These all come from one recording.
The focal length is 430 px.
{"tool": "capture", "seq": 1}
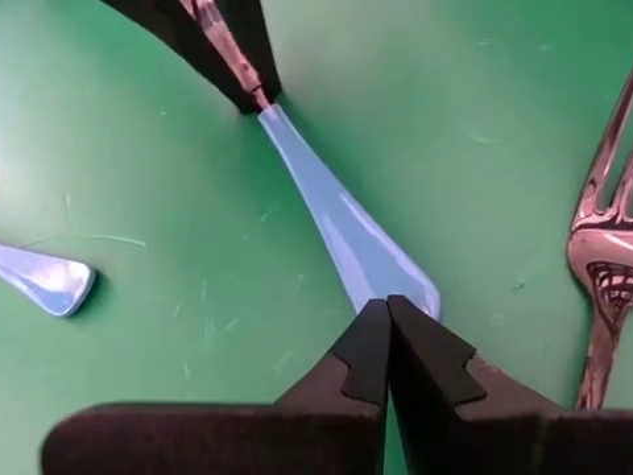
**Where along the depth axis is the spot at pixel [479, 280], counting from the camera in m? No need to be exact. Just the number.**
0.11

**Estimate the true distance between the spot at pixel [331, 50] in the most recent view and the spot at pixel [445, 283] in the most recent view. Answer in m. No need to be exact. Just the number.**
0.10

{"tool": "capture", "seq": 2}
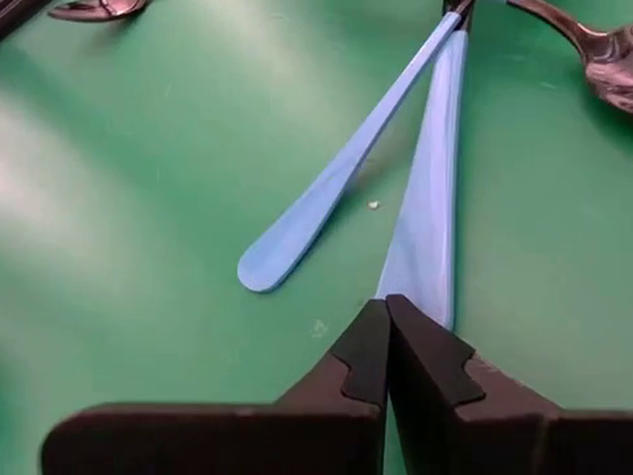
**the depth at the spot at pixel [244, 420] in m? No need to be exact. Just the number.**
0.03

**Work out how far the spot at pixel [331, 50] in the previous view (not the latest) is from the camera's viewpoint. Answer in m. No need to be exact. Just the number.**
0.16

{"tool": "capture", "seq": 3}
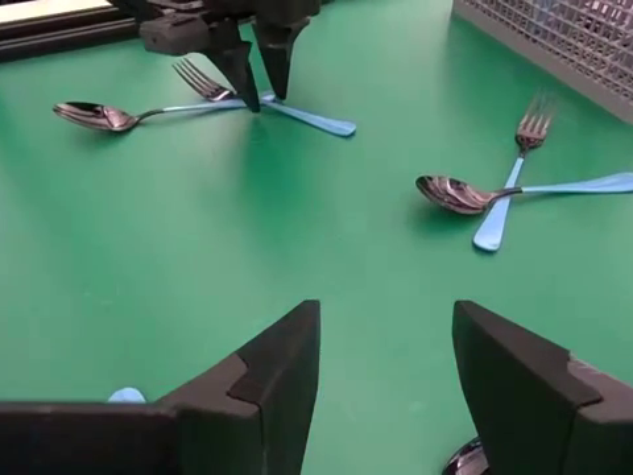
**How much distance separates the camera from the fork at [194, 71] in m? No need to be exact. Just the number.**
0.47

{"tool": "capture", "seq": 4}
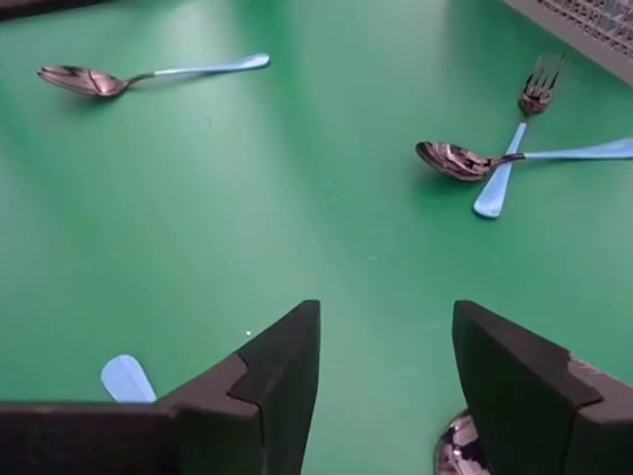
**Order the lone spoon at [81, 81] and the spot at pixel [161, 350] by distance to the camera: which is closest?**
spot at pixel [161, 350]

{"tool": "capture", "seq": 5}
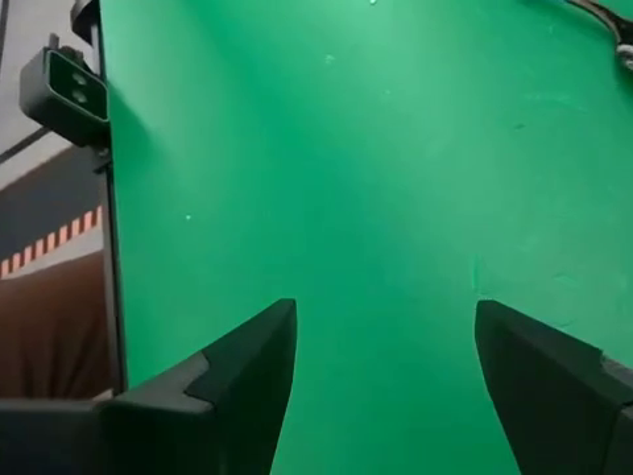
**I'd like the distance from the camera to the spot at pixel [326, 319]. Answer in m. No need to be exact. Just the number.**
0.19

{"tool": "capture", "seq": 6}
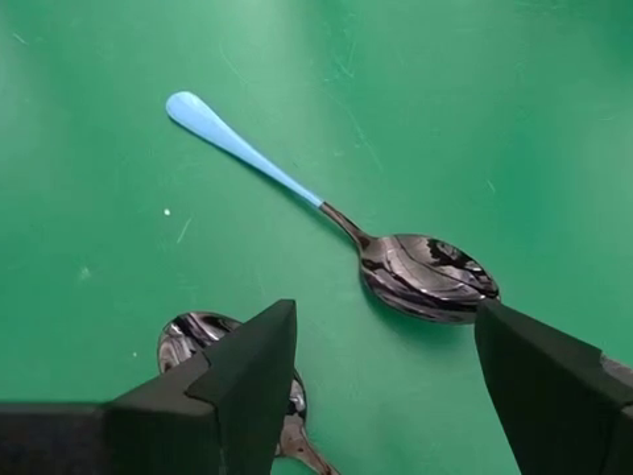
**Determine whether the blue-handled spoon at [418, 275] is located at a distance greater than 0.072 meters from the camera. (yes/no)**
Yes.

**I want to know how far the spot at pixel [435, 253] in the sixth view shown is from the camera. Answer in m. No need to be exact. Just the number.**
0.18

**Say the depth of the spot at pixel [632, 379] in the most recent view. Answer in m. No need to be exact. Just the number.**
0.06

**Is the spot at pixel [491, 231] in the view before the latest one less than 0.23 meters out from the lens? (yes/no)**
Yes.

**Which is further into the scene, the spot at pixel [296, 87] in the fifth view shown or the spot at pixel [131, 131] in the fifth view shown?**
spot at pixel [131, 131] in the fifth view shown

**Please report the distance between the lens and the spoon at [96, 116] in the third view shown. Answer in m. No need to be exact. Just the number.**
0.40

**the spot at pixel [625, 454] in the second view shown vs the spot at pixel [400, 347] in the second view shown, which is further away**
spot at pixel [400, 347] in the second view shown

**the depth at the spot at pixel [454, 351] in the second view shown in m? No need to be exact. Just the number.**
0.07

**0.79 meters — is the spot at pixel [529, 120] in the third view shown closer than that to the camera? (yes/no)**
Yes.

